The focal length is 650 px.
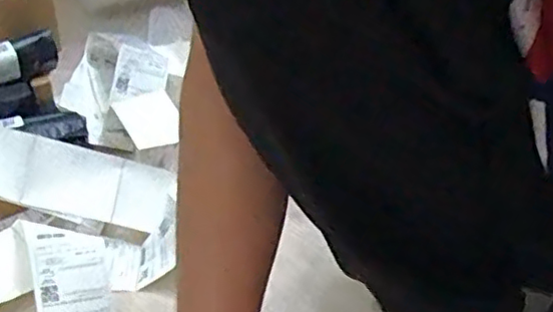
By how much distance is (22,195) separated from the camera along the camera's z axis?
682 mm

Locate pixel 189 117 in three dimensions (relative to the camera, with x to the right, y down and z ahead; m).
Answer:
(-0.064, -0.027, 0.469)

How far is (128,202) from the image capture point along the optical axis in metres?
0.725

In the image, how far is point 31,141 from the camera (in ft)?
2.326

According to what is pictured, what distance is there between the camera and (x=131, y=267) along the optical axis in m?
0.707

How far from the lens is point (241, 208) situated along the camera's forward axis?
47.0 cm

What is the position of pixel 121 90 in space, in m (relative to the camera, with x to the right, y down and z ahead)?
(-0.225, -0.094, 0.929)

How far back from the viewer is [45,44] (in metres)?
0.888

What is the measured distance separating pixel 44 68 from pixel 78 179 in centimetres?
25.9

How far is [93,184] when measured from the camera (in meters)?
0.711

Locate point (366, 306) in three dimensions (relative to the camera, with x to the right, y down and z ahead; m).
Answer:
(0.089, 0.155, 0.670)

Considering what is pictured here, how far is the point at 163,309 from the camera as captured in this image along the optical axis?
2.271 ft

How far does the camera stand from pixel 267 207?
0.477 meters
